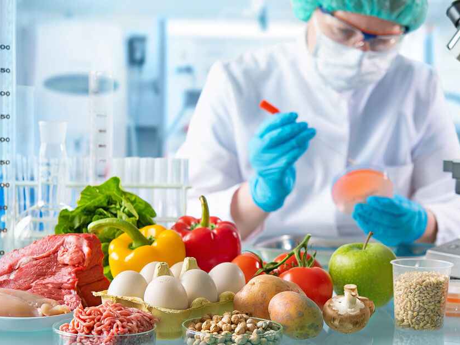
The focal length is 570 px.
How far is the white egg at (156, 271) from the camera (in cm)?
81.3
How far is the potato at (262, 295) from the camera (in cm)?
76.7
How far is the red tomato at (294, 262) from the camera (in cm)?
95.6
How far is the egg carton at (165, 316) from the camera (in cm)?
73.1
